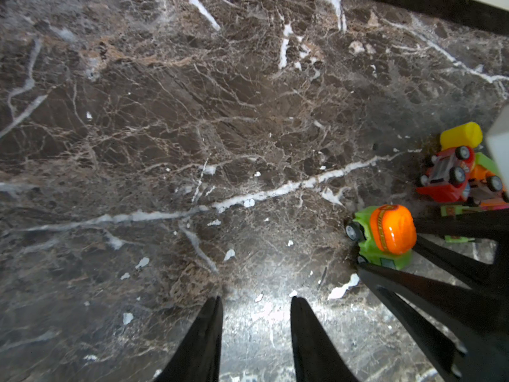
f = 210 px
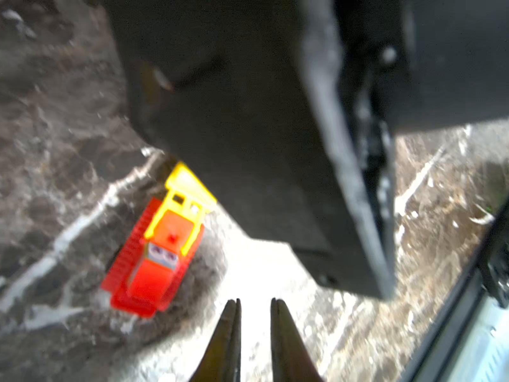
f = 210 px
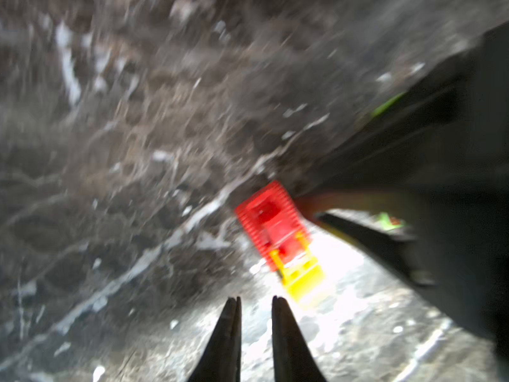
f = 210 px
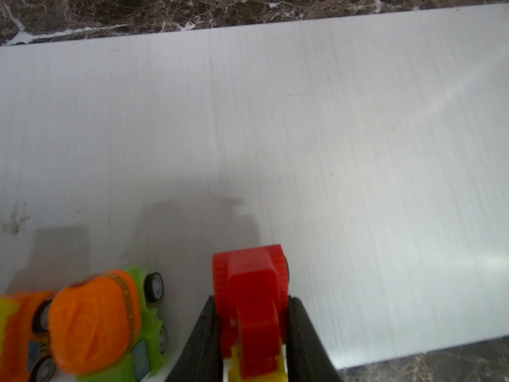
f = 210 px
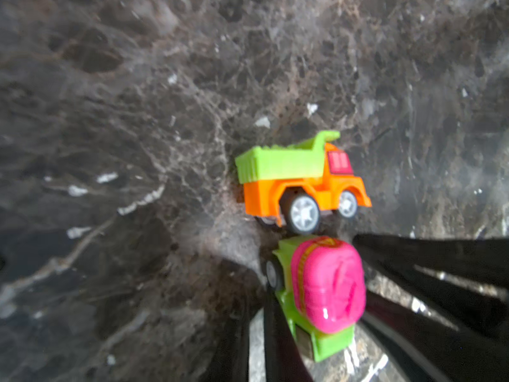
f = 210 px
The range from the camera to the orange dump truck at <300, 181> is 8 centimeters.
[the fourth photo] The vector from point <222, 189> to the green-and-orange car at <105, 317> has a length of 7 centimeters.
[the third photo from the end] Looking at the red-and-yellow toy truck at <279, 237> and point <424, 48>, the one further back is point <424, 48>.
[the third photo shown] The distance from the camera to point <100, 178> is 12 centimeters.
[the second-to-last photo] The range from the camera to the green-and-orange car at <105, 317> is 8 centimeters.
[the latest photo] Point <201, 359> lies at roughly 9 centimeters from the camera.
